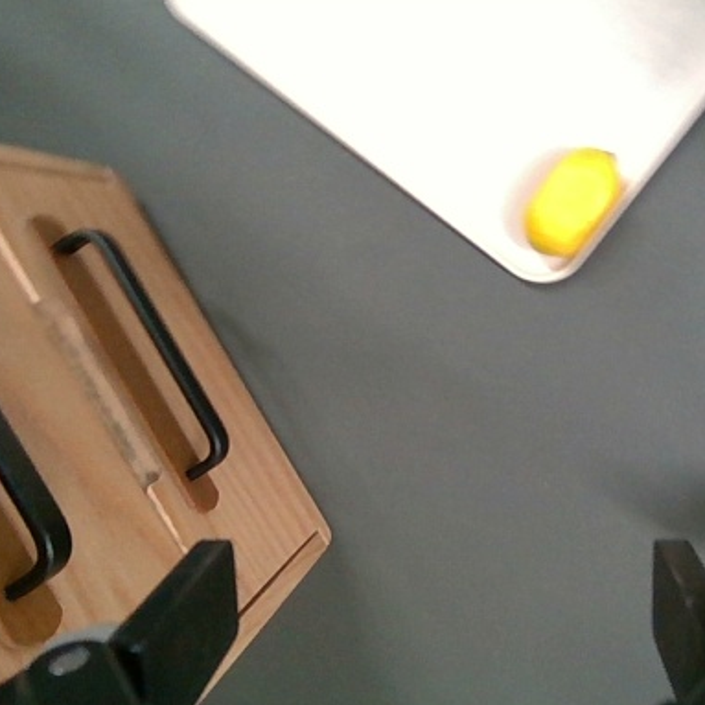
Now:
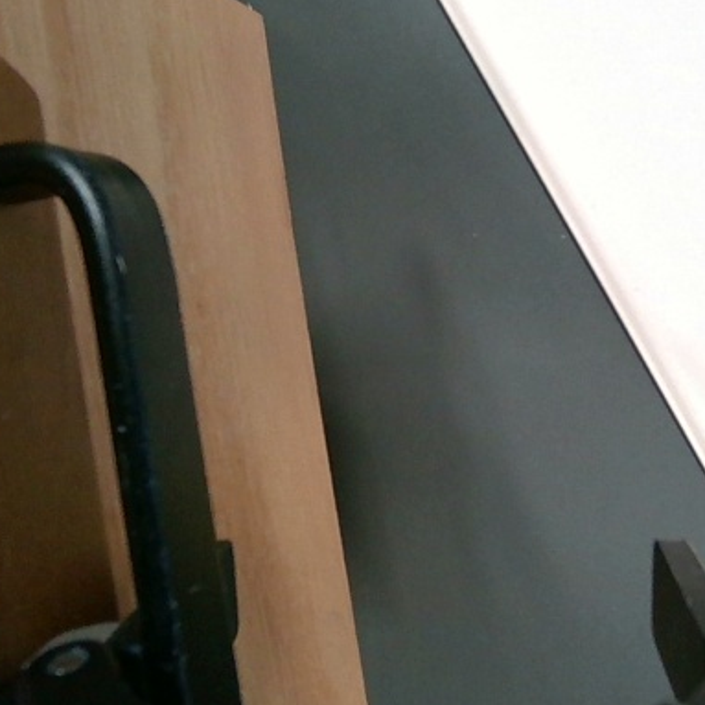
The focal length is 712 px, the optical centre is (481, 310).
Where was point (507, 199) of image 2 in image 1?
[300, 141]
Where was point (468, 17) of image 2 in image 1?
[228, 34]
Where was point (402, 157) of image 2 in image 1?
[220, 142]
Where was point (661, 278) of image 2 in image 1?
[414, 149]
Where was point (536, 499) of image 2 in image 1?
[398, 326]
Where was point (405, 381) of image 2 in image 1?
[283, 290]
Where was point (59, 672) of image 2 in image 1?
on the gripper
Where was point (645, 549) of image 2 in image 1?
[477, 324]
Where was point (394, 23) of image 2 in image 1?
[180, 56]
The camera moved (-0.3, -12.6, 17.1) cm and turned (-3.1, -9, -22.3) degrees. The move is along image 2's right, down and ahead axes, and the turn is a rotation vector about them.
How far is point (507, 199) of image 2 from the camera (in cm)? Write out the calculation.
In image 1: (300, 141)
Lens distortion: small
With the camera's turn undone = (300, 141) rotated by (3.1, 9, 22.3) degrees = (495, 69)
Disparity in y = 69 - 199 = -130 px
Pixels from centre = 69 - 310 = -241 px
Depth = (focal length * move down - pixels from centre * move ahead) / disparity = (712 * (-12.6) - (-241) * 17.1) / (-130) = (-8971.2 - (-4121.1)) / (-130) = -4850.1 / (-130) = 37.3 cm
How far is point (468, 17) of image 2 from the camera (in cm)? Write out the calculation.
In image 1: (228, 34)
Lens distortion: small
With the camera's turn undone = (228, 34) rotated by (3.1, 9, 22.3) degrees = (469, -56)
Disparity in y = -56 - 17 = -73 px
Pixels from centre = -56 - 310 = -366 px
Depth = (focal length * move down - pixels from centre * move ahead) / disparity = (712 * (-12.6) - (-366) * 17.1) / (-73) = (-8971.2 - (-6258.6)) / (-73) = -2712.6 / (-73) = 37.2 cm
